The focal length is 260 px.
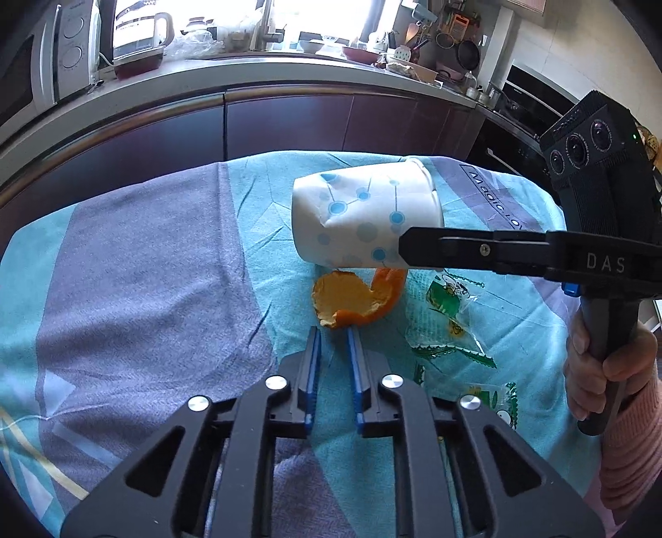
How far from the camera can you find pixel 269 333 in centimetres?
12.7

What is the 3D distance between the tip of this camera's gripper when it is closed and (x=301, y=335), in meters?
0.017

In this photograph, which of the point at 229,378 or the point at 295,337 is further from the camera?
the point at 295,337

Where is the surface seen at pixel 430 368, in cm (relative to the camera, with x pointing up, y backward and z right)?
(-5.8, -13.1, 5.6)

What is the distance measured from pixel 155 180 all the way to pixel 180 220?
0.066 metres

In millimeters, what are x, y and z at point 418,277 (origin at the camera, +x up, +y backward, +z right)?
(-6, -173, 60)

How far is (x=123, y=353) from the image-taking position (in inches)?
3.77

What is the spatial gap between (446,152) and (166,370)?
1.470m

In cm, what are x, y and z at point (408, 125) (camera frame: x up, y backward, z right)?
(51.0, -78.1, 26.8)

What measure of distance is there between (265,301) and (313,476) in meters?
0.096

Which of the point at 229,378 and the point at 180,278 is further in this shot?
the point at 180,278

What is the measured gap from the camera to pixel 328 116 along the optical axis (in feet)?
1.723

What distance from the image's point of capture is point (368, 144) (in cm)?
70.2

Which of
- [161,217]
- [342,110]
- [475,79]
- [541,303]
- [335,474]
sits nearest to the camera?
[335,474]

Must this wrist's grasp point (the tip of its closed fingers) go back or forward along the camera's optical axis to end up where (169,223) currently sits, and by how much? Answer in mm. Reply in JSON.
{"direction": "forward", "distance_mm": 26}

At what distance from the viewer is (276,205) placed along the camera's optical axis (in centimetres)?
19.1

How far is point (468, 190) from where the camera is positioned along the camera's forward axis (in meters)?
0.283

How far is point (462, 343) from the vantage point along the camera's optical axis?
0.468 feet

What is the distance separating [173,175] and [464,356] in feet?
0.892

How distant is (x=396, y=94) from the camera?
2.082 ft

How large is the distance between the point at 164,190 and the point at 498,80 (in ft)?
6.874

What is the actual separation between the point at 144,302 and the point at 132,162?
1.084 feet

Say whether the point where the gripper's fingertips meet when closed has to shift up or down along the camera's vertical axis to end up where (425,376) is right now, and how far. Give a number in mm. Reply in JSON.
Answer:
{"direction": "down", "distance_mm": 26}

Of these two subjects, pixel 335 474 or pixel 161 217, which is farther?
pixel 161 217

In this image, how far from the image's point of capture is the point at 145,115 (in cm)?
25.5

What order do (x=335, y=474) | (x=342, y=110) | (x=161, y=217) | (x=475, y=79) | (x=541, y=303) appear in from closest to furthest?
(x=335, y=474) < (x=161, y=217) < (x=541, y=303) < (x=342, y=110) < (x=475, y=79)

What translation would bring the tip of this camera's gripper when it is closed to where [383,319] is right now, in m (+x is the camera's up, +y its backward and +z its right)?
(0.005, -0.016, 0.030)
